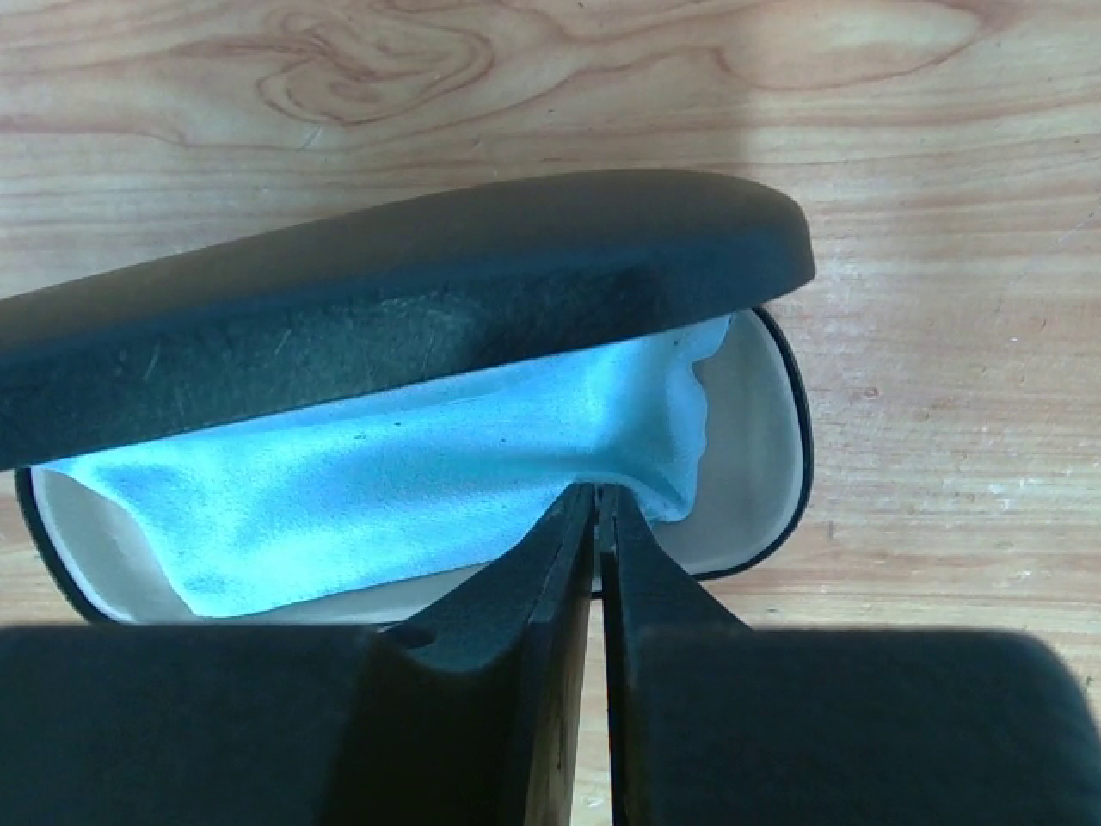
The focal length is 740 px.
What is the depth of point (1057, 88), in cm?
12.6
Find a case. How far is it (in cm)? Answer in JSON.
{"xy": [427, 288], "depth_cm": 7.9}
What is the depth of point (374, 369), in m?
0.080
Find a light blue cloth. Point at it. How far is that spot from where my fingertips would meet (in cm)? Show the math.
Where the fingertips would meet: pixel (596, 506), depth ~ 14.9 cm
Light blue cloth: pixel (377, 489), depth ~ 15.1 cm
Forward = object depth - fingertip depth = 15.1 - 14.9 = 0.2 cm
Right of the fingertips ~ -4.5 cm
Down from the fingertips ~ -0.3 cm
Distance = sqrt(forward**2 + right**2 + down**2) = sqrt(0.2**2 + (-4.5)**2 + (-0.3)**2) = 4.5 cm
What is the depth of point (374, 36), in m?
0.134
